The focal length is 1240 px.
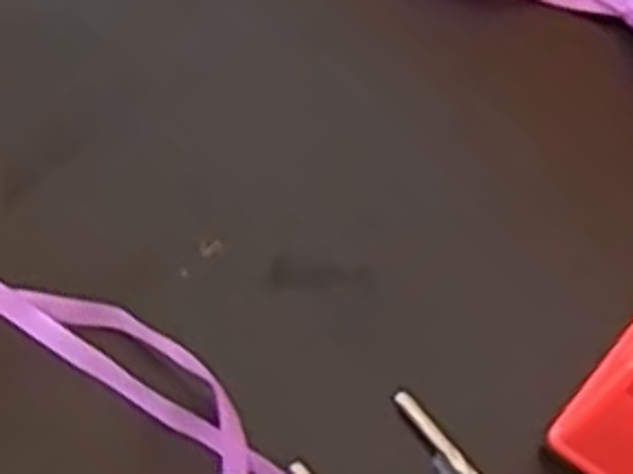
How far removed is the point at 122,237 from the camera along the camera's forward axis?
1.713ft

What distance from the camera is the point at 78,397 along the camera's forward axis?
476 millimetres

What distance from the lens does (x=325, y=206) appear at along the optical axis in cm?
56.6

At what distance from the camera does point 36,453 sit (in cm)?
47.7

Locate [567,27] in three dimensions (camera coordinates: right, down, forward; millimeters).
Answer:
(111, -93, 593)

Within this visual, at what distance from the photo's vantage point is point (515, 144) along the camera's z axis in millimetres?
589

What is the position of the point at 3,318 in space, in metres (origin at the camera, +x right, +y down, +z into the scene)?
(-0.122, 0.031, 0.474)

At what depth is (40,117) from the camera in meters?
0.523

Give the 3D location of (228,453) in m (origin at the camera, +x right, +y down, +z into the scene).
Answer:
(-0.031, 0.076, 0.437)

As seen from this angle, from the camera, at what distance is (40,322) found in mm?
473

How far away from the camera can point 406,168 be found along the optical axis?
0.582 metres

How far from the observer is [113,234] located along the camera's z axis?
1.705ft
